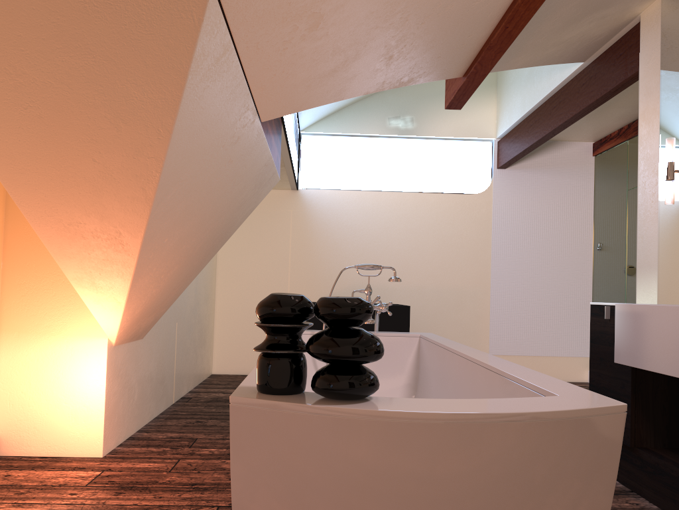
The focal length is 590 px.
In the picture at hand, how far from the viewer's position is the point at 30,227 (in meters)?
2.98

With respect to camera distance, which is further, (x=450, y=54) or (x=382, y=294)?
(x=382, y=294)

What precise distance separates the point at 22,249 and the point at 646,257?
3305 mm

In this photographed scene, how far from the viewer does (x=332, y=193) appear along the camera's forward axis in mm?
6074

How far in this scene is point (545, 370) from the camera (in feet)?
20.0

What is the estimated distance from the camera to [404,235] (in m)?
6.08

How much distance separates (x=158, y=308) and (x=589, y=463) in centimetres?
263

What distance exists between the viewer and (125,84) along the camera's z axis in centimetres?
159

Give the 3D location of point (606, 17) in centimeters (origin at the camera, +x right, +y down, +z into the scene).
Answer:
(148, -144, 325)

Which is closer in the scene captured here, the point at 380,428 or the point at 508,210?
the point at 380,428

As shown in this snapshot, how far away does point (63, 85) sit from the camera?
5.22ft

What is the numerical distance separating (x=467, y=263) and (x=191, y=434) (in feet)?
11.7

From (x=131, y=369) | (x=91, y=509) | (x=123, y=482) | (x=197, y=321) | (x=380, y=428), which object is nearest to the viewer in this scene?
(x=380, y=428)

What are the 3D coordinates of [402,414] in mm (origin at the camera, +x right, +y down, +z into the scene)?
(113, 244, 1056)

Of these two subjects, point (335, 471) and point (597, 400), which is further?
point (597, 400)

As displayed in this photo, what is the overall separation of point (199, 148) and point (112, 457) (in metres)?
1.79

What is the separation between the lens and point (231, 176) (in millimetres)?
2631

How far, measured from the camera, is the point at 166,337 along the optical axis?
4133 mm

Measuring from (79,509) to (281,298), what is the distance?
166cm

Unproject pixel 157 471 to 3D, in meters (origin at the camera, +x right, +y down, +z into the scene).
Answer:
(-0.86, 0.91, 2.79)

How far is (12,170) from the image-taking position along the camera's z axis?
189cm

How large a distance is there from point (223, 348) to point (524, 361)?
311 centimetres

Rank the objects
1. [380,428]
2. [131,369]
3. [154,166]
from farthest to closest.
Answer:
[131,369] → [154,166] → [380,428]
